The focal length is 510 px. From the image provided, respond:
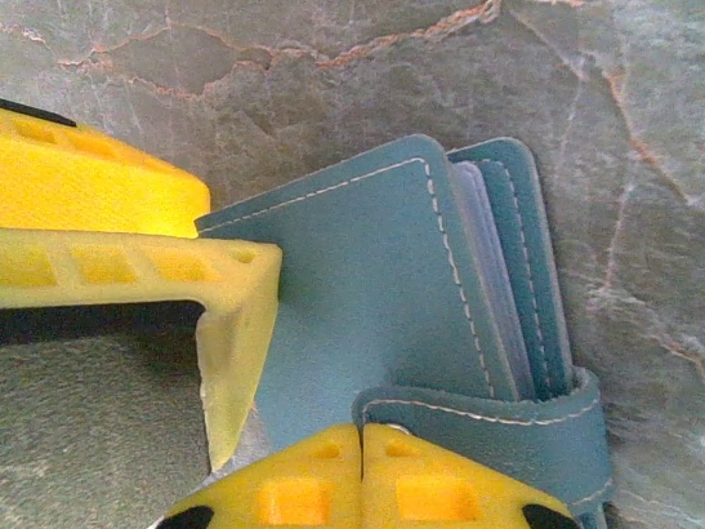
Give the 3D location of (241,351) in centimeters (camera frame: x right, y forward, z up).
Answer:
(-1.8, 8.2, -1.4)

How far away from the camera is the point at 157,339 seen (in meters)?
0.066

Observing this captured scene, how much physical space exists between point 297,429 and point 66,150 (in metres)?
0.082

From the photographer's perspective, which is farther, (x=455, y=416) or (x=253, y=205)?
(x=253, y=205)

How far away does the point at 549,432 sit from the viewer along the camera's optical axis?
0.079 meters

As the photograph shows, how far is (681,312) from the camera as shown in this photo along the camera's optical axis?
0.078 meters

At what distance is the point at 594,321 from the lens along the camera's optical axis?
0.283 ft

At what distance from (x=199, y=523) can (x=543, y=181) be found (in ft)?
0.237

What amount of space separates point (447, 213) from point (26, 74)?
18.1cm

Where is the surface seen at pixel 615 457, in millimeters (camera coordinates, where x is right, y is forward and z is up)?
(49, 92, -36)

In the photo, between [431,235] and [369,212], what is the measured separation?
1.2 cm

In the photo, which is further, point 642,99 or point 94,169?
point 94,169

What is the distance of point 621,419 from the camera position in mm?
89

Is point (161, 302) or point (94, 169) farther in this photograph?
point (94, 169)

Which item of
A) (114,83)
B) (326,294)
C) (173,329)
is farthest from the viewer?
(114,83)

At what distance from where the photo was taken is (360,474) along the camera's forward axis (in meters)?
0.072

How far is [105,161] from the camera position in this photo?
0.114 meters

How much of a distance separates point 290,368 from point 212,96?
0.070 meters

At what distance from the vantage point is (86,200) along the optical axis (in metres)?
0.115

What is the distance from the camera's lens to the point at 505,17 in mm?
80

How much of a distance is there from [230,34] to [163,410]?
88 millimetres

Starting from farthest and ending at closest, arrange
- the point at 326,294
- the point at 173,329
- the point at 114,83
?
the point at 114,83 > the point at 326,294 > the point at 173,329

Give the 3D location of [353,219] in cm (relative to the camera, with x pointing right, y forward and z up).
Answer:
(0.0, 8.9, 0.8)
